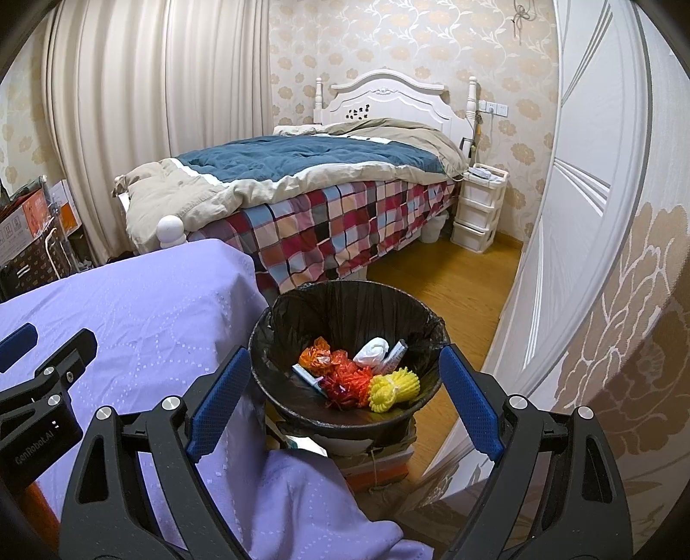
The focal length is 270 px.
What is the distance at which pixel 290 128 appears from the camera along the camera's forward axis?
1908mm

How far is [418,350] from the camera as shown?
37.8cm

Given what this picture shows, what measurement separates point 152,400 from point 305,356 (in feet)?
0.892

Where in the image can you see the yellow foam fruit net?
(390, 387)

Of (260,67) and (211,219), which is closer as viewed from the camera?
(211,219)

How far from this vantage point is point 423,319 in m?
0.390

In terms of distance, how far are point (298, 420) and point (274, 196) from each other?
20.88 inches

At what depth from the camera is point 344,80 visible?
78.42 inches

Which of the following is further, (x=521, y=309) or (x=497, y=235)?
(x=497, y=235)

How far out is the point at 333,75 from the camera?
201.8 centimetres

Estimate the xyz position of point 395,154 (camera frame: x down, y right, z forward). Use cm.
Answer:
(-53.9, 21.4, 105.4)

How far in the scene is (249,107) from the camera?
190.5 cm

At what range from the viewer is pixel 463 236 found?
169.0cm

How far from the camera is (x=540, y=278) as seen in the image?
468 millimetres

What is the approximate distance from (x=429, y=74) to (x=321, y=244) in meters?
1.803

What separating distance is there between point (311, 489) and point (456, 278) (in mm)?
1401

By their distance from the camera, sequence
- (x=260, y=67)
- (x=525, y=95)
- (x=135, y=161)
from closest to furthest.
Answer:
(x=525, y=95) < (x=135, y=161) < (x=260, y=67)

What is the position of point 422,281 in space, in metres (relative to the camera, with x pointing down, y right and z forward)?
(0.019, 0.414, 1.400)

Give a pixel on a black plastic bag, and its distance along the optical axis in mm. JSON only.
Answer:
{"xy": [345, 310], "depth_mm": 457}
